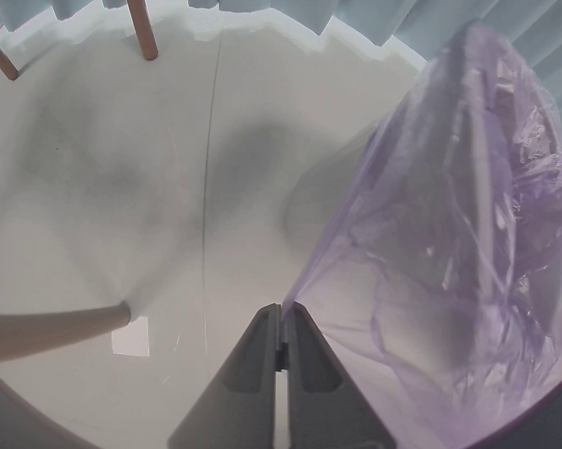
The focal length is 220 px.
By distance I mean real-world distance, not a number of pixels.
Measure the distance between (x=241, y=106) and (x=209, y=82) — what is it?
75mm

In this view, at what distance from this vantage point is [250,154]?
11.94 inches

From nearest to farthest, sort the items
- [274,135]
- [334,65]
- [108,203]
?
[108,203] → [274,135] → [334,65]

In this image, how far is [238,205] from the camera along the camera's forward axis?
0.942ft

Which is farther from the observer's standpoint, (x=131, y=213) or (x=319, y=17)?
(x=319, y=17)

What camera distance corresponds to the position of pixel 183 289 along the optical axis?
0.252 m

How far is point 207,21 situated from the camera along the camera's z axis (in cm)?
32.7

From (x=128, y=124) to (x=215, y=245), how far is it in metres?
0.224

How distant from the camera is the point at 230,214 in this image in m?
0.282

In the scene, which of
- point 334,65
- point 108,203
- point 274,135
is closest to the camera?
point 108,203

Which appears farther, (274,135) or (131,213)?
(274,135)

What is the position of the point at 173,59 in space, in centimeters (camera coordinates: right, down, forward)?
(-19.2, -28.6, 29.8)

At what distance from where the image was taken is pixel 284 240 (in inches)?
11.59

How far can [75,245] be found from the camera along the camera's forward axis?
0.730 ft

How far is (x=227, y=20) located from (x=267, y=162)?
0.354 metres

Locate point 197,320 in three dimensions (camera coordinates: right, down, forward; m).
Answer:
(-0.099, 0.119, 0.250)

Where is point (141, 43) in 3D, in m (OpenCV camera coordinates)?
(-0.233, -0.292, 0.249)

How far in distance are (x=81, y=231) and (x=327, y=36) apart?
61.0 cm

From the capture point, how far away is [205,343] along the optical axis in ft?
0.810

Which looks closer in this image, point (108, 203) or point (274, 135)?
point (108, 203)

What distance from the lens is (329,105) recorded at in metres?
0.356

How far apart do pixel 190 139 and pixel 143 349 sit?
0.284 metres

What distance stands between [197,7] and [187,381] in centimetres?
62.1
